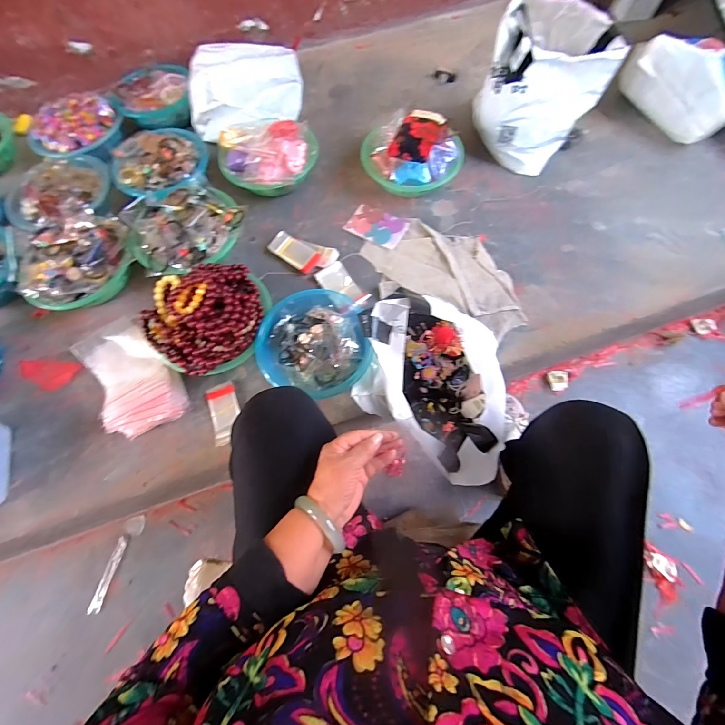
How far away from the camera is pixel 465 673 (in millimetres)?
212

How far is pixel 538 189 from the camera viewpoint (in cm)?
90.6

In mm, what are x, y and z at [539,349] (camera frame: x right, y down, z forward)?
(386, -29, 751)

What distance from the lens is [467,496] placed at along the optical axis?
793mm

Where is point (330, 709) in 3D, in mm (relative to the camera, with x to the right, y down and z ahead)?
(-18, 199, 197)

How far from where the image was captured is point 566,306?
0.778 meters

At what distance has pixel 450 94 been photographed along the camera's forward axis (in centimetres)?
104.8

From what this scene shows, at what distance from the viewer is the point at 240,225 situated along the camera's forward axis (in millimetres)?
782

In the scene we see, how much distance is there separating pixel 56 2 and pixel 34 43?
11.9 cm

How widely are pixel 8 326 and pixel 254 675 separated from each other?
38.55 inches

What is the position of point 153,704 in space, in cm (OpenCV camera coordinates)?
(-15.5, 25.4, 25.6)

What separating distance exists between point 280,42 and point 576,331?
48.60 inches

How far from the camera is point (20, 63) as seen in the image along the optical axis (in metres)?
0.923

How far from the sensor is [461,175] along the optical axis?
92.7 centimetres

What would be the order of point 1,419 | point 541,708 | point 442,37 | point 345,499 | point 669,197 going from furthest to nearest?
point 442,37
point 669,197
point 1,419
point 345,499
point 541,708

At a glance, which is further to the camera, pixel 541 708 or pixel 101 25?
pixel 101 25

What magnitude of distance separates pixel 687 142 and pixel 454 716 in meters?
1.364

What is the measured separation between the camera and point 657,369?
92.3cm

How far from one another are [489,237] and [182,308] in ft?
2.318

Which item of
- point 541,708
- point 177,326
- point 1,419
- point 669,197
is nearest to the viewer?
point 541,708

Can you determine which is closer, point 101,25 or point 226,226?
point 226,226

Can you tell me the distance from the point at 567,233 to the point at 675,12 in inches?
39.32

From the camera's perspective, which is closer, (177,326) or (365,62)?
(177,326)
